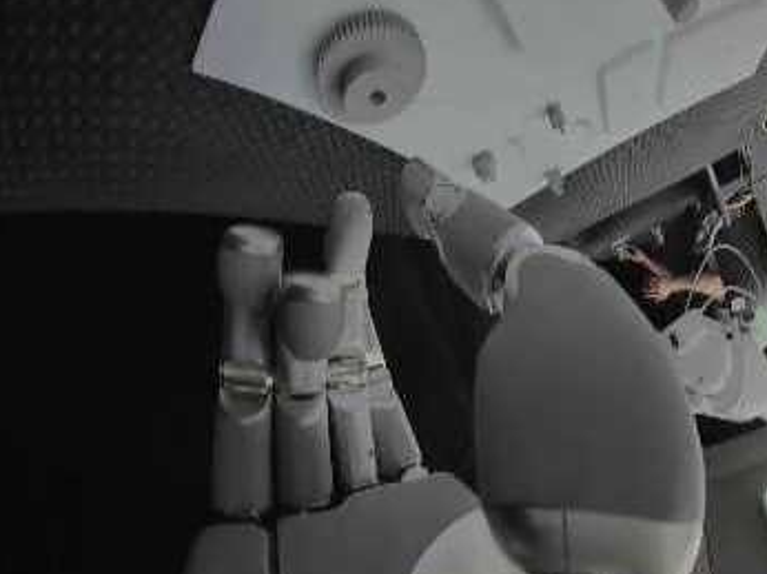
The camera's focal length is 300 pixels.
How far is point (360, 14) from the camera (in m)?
0.12
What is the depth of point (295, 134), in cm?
17.6
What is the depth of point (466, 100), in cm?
19.6
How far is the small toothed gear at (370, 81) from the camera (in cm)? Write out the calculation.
Physical size: about 4.9 cm
Edge pixels: (370, 12), (370, 123)
Size in pixels = 123 - 12 = 111 px
Distance = focal length * physical size / size in pixels = 300 * 4.9 / 111 = 13.2 cm
